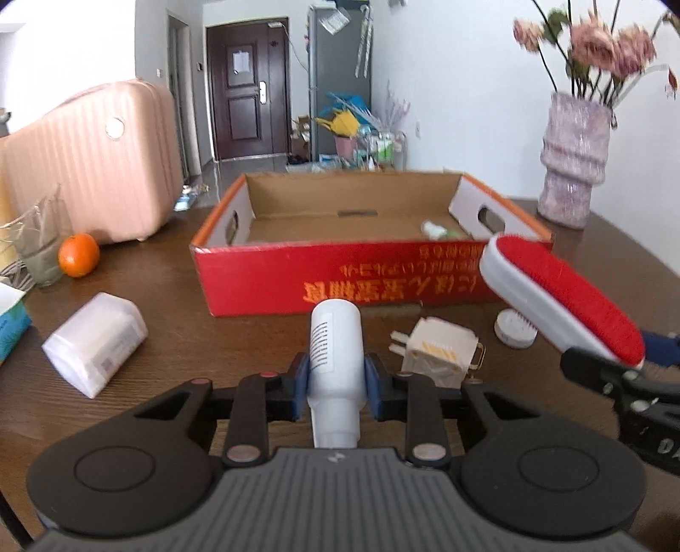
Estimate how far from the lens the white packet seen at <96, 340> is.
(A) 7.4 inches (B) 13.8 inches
A
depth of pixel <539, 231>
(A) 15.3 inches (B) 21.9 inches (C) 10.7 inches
C
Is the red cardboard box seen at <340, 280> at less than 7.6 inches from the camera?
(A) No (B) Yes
A
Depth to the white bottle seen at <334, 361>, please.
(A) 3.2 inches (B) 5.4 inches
B
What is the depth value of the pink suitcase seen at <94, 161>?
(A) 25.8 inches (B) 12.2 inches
B
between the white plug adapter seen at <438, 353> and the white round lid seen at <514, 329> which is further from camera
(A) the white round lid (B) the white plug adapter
A
